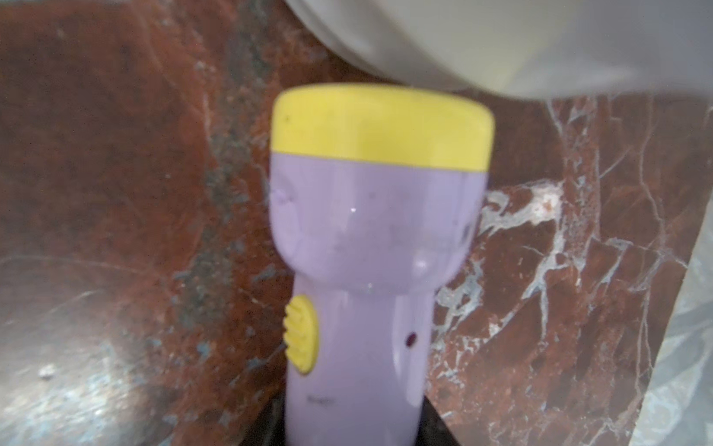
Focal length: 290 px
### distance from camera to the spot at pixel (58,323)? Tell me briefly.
Measured from the camera, the spot at pixel (58,323) is 6.5 centimetres away.

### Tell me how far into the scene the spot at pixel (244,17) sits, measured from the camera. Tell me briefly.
The spot at pixel (244,17) is at a depth of 7.2 centimetres.

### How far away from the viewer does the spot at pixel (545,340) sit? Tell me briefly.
The depth of the spot at pixel (545,340) is 15.7 centimetres.

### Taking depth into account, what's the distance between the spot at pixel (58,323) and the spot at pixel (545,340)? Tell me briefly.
Going straight from the spot at pixel (58,323) to the spot at pixel (545,340) covers 19.7 centimetres.

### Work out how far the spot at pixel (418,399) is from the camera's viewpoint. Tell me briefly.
Seen from the camera, the spot at pixel (418,399) lies at a depth of 7.3 centimetres.

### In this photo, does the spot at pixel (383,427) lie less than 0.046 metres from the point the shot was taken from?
no

